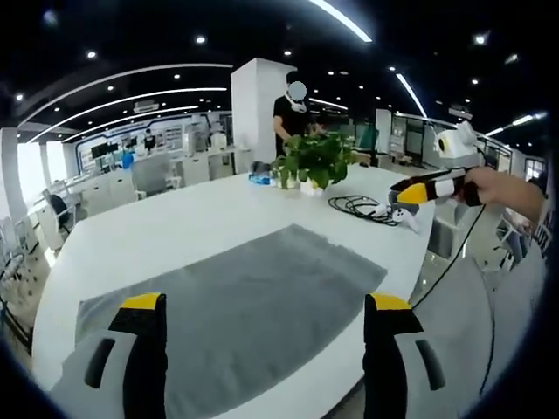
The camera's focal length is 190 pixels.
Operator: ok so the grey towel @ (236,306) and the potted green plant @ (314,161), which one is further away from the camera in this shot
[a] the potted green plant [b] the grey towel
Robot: a
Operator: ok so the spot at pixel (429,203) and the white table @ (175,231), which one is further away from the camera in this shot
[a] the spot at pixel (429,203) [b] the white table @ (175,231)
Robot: a
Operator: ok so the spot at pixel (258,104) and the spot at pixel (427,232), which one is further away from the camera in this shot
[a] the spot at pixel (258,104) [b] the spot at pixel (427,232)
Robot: a
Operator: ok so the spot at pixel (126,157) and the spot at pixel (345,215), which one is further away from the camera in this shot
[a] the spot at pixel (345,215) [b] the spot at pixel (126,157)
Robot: b
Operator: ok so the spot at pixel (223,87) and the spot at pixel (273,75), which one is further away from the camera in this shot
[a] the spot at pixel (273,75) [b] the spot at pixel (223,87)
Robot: b
